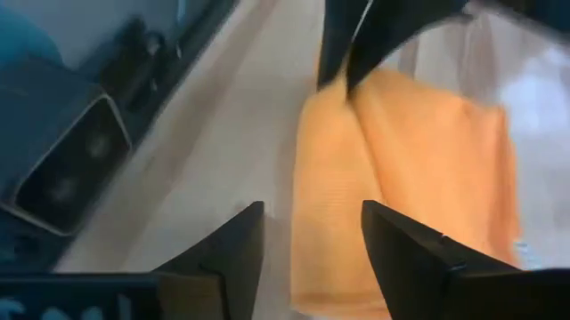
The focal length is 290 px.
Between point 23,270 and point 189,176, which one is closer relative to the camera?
point 23,270

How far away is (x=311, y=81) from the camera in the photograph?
7.34 inches

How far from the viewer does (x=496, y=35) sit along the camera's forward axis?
308 mm

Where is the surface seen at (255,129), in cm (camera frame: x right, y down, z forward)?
(-1.6, -1.8, 15.9)

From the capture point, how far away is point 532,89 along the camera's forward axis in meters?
0.29

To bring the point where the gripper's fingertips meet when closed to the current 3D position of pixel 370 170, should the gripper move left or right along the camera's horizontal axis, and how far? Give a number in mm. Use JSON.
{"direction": "right", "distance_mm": 36}

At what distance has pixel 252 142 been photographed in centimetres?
15.5

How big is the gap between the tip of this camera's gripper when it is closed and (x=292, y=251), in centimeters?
3.5

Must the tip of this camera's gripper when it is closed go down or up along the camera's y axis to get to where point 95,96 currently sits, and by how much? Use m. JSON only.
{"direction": "up", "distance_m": 0.038}

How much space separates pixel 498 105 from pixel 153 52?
282 millimetres

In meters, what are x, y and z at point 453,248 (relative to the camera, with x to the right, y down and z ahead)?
(0.040, 0.021, 0.068)

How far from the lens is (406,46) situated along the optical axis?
23.8cm

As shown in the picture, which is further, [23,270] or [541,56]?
[541,56]

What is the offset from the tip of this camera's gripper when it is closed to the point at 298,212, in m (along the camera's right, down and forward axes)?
(-0.004, 0.006, 0.032)

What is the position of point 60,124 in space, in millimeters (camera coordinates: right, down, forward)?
(-63, -11, 81)

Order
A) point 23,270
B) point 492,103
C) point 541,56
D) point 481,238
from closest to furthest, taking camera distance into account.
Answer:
point 23,270 < point 481,238 < point 492,103 < point 541,56

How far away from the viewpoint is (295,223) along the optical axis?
13.9 cm

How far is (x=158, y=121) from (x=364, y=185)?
0.360 ft

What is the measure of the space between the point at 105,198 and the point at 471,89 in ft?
0.93

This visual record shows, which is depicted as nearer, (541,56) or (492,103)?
(492,103)

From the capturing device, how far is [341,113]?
168mm

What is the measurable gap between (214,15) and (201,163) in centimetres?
9.7

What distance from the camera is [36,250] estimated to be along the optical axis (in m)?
0.10

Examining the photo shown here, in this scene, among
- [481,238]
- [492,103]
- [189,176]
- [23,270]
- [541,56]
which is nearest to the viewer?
[23,270]

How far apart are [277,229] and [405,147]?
95mm

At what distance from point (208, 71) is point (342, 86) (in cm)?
7.8

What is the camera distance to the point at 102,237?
0.12 metres
